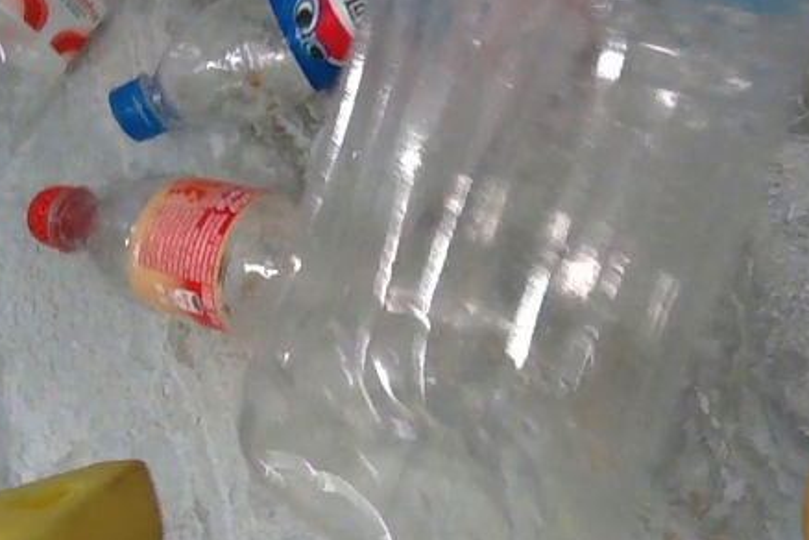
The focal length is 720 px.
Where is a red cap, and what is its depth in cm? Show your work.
Pixel: (60, 217)
Edges: (60, 185), (60, 250)
Size in pixels = 250 − 185 = 65 px
Physical size ≈ 3.0 cm
Distance from the camera = focal length × physical size ÷ size in pixels = 720 × 3.0 ÷ 65 = 33.2 cm
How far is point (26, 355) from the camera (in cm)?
34.3
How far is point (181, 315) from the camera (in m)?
0.29
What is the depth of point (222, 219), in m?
0.28
